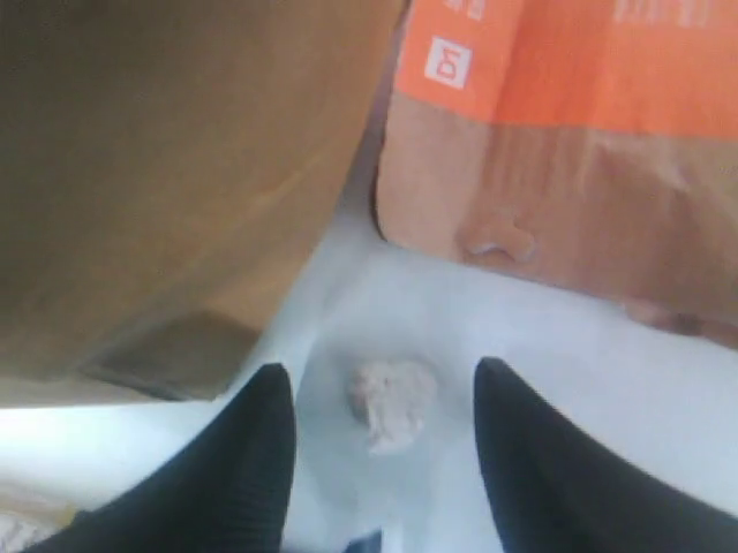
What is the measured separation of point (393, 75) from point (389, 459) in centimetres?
8.6

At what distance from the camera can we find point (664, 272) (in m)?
0.10

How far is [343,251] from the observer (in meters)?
0.13

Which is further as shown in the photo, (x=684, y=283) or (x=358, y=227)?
(x=358, y=227)

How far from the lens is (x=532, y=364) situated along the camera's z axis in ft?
0.43

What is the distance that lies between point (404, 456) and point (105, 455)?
66 millimetres

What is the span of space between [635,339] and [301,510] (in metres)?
0.09

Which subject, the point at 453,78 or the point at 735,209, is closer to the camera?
the point at 735,209

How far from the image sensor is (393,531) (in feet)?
0.41

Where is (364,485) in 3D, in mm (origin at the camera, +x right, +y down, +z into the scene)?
(-1, 52, 126)

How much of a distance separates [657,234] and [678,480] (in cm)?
6.1

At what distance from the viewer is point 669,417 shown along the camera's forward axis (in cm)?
12.9

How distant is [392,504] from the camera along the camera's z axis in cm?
12.6

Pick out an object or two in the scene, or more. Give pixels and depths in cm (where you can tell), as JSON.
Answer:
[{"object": "white worktop", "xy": [646, 392], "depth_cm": 13.0}, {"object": "brown paper bag", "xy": [174, 172]}, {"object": "brown pouch", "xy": [554, 230], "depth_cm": 11.5}, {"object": "small pale wrapped candy", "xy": [391, 404], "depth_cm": 12.8}]

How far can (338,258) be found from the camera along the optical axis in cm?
13.4

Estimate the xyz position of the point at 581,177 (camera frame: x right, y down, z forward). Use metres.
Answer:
(0.042, -0.014, 0.113)

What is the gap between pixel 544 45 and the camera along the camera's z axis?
0.400ft

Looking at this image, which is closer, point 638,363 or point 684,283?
point 684,283
